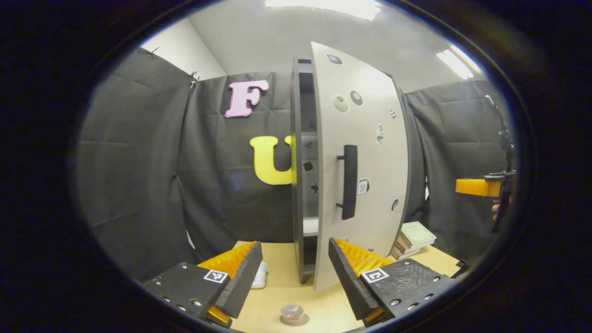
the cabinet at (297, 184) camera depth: 15 inches
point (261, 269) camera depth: 19 inches
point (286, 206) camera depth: 34 inches
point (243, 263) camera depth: 4 inches
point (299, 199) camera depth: 15 inches
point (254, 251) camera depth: 5 inches
